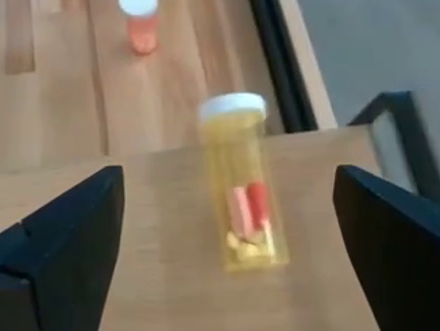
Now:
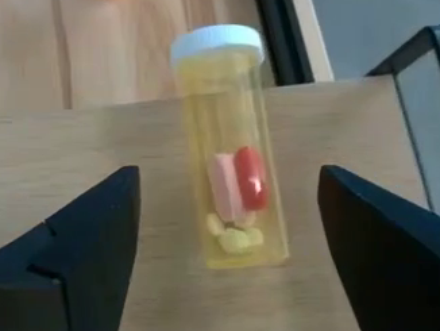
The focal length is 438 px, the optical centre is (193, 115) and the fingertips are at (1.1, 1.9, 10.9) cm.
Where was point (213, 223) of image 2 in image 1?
[231, 239]
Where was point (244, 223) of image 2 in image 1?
[255, 238]
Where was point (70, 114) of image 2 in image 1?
[106, 159]
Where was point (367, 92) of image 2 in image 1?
[350, 138]
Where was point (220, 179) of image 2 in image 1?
[236, 205]
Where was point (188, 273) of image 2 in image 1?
[211, 278]
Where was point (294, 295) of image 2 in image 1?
[297, 294]
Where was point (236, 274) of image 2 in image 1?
[249, 278]
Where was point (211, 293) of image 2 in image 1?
[229, 293]
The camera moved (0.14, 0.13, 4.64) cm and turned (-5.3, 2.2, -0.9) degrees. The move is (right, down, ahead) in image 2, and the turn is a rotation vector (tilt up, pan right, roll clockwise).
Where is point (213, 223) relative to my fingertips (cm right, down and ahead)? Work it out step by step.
Same point in image 1: (231, 239)
Lens distortion: small
Corrected for the turn = (231, 239) rotated by (5.3, -2.2, 0.9) degrees = (212, 196)
Parallax in y = 196 − 223 = -27 px
Pixels from centre = 196 − 115 = 81 px
Depth = (focal length × move down − pixels from centre × move ahead) / parallax = (438 × 0.13 − 81 × 4.64) / (-27) = (56.94 − 375.84) / (-27) = -318.9 / (-27) = 11.8 cm
Right of the camera = (x − centre x) × depth / focal length = (213 − 193) × 11.8 / 438 = 0.5 cm
Down from the camera = (y − centre y) × depth / focal length = (223 − 115) × 11.8 / 438 = 2.9 cm
From the fingertips = (right, down, depth) − fingertips = (0.5, 2.9, 11.8) − (1.1, 1.9, 10.9) = (-0.6, 1.0, 0.9) cm
Between the fingers? maybe
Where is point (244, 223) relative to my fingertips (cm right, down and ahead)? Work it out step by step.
Same point in image 1: (255, 238)
Lens distortion: small
Corrected for the turn = (255, 238) rotated by (5.3, -2.2, 0.9) degrees = (235, 196)
Parallax in y = 196 − 223 = -27 px
Pixels from centre = 196 − 115 = 81 px
Depth = (focal length × move down − pixels from centre × move ahead) / parallax = (438 × 0.13 − 81 × 4.64) / (-27) = (56.94 − 375.84) / (-27) = -318.9 / (-27) = 11.8 cm
Right of the camera = (x − centre x) × depth / focal length = (244 − 193) × 11.8 / 438 = 1.4 cm
Down from the camera = (y − centre y) × depth / focal length = (223 − 115) × 11.8 / 438 = 2.9 cm
From the fingertips = (right, down, depth) − fingertips = (1.4, 2.9, 11.8) − (1.1, 1.9, 10.9) = (0.3, 1.0, 0.9) cm
Between the fingers? maybe
